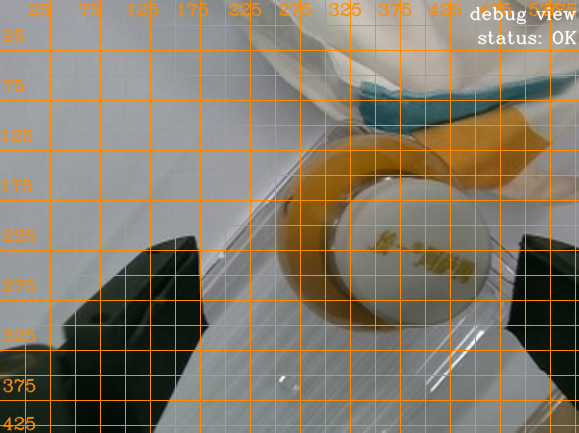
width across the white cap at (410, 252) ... 32 mm.
